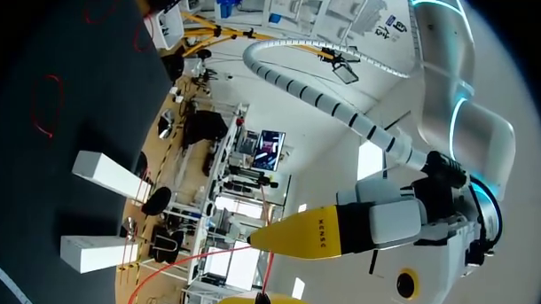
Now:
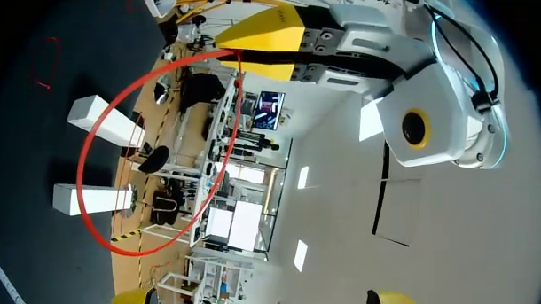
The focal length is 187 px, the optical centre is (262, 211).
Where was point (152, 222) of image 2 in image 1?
[150, 256]
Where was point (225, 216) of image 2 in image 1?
[224, 255]
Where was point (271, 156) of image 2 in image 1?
[270, 192]
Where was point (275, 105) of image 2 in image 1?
[275, 145]
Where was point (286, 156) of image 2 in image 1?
[285, 193]
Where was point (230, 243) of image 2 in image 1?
[228, 281]
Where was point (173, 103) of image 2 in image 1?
[176, 138]
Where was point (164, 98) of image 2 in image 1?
[167, 133]
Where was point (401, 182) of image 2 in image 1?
hidden
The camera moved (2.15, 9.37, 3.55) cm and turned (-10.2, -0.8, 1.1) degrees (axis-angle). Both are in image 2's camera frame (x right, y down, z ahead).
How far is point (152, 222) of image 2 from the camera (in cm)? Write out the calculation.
In image 1: (150, 256)
Lens distortion: too large to triangulate
Depth ≈ 231.5 cm
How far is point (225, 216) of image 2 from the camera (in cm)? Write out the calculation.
In image 1: (224, 255)
Lens distortion: small
Without the rotation = (224, 255) rotated by (10.2, 0.8, -1.1) degrees = (228, 222)
Disparity in y = 222 - 216 = 6 px, too small to triangulate
Depth ≈ 245.0 cm
